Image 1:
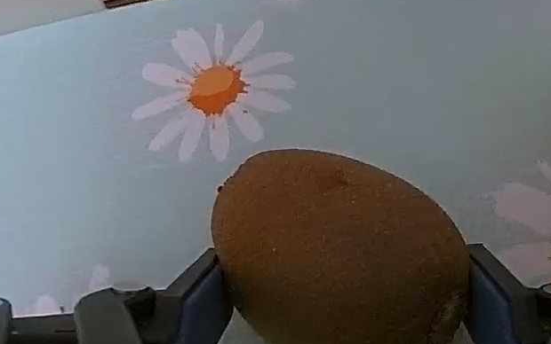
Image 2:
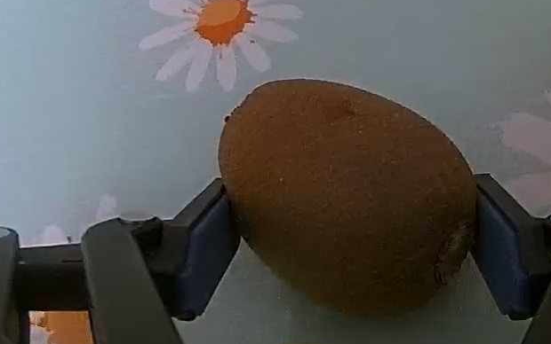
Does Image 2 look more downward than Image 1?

Yes.

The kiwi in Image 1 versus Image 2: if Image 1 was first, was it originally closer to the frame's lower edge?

Yes.

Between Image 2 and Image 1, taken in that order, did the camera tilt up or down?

Up.

